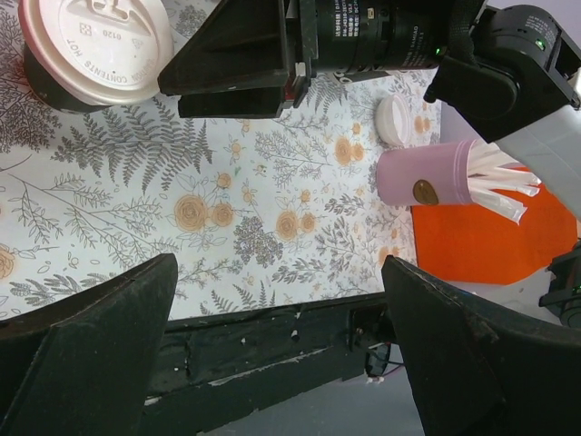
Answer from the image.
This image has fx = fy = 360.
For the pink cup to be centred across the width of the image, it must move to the left.
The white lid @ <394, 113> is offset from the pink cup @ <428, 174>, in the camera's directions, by 4.3 centimeters left, 11.0 centimeters up and 3.9 centimeters forward.
